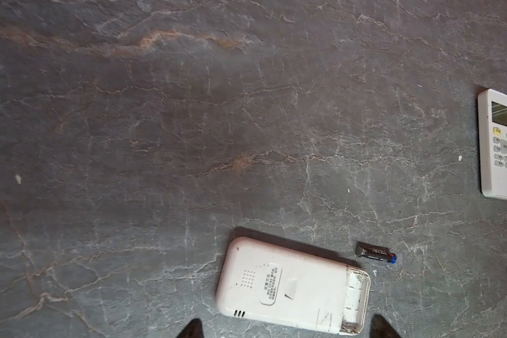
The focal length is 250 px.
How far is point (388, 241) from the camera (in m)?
0.254
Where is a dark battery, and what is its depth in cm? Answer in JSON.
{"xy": [373, 252], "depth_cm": 23.4}
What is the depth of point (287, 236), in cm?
21.6
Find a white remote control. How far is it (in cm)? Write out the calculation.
Pixel: (498, 152)
Endpoints: (495, 90), (500, 198)
Span in pixels = sqrt((500 - 495)**2 + (198 - 90)**2) = 108 px
True span ~ 13.2 cm
Depth = focal length * true span / span in pixels = 250 * 13.2 / 108 = 30.6 cm
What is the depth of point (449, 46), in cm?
32.3
